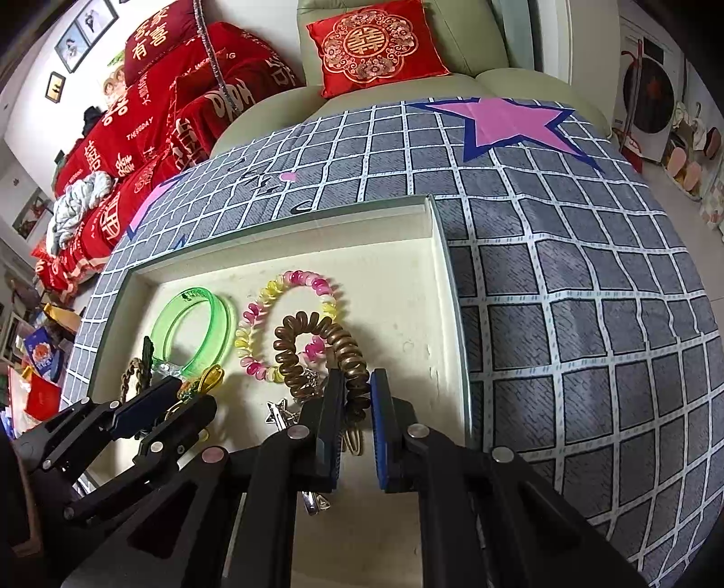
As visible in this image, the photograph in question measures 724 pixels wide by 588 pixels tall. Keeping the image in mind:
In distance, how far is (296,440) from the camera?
0.07m

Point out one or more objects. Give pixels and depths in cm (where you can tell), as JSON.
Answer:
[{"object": "bead bracelet", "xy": [272, 317]}, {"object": "red embroidered cushion", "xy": [376, 45]}, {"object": "star barrette", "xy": [281, 414], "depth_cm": 13.4}, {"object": "grey grid-patterned cloth", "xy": [566, 294], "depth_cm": 12.7}, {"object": "brown spiral hair coil", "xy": [312, 339], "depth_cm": 14.7}, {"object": "tray", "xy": [435, 253]}]

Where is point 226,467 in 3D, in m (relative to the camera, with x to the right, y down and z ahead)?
(-0.035, 0.044, 0.062)

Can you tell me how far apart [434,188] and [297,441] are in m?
0.20

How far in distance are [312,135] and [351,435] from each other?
0.33 metres

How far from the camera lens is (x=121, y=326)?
0.20 meters

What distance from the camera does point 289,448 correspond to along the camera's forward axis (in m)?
0.07

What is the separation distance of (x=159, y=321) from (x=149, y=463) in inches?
5.61

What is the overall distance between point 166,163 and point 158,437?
1139mm

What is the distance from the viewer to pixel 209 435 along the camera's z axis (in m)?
0.14

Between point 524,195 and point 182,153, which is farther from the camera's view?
point 182,153

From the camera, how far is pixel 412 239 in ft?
0.57

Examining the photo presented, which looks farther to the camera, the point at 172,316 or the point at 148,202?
the point at 148,202

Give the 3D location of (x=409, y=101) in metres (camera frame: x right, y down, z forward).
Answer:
(0.074, -0.280, 0.293)

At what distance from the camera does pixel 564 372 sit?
11.0cm

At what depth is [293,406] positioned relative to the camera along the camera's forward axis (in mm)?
137

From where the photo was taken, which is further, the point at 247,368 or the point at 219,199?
the point at 219,199

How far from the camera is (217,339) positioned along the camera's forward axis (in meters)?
0.17
